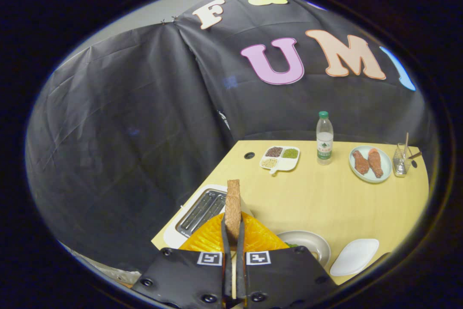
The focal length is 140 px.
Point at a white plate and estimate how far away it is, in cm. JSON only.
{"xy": [306, 238], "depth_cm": 27.2}
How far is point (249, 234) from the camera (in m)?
0.10
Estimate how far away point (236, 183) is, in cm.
14.9
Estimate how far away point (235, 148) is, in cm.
80.2
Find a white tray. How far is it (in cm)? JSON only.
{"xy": [287, 163], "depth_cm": 54.1}
